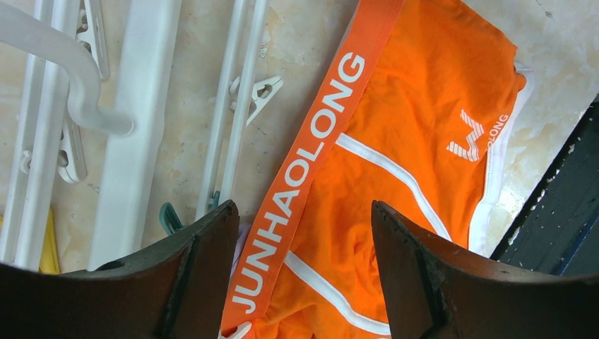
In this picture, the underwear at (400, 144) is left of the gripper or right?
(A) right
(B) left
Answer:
A
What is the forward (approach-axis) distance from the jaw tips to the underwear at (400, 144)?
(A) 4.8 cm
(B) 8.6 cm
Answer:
B
